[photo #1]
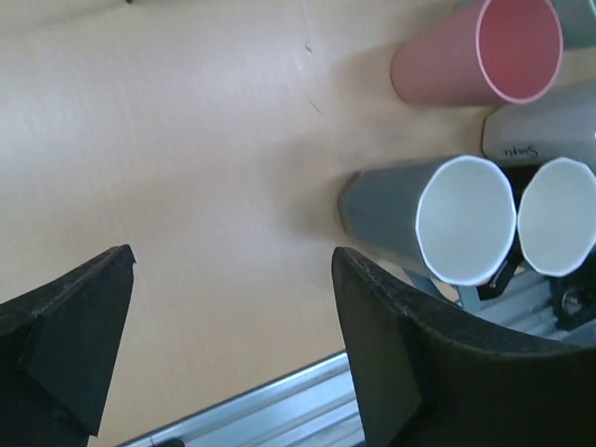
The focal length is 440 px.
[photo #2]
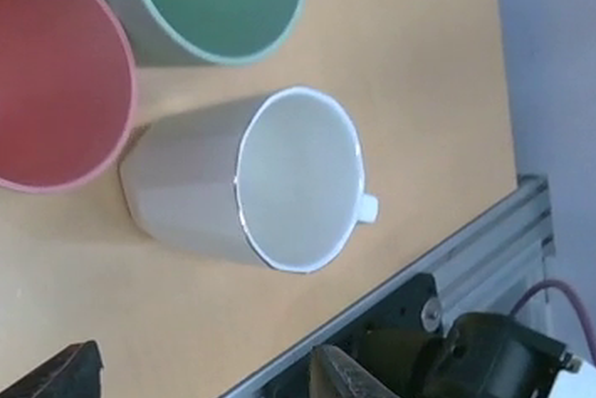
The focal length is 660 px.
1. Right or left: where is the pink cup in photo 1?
right
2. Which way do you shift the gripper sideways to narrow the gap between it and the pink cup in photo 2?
left
